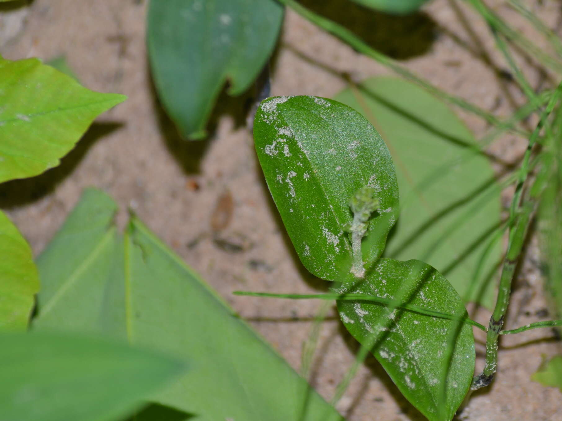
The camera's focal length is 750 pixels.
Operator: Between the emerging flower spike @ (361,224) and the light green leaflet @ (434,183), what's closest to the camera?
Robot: the emerging flower spike
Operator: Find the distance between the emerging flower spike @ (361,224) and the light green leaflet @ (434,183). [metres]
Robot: roughly 0.04 m
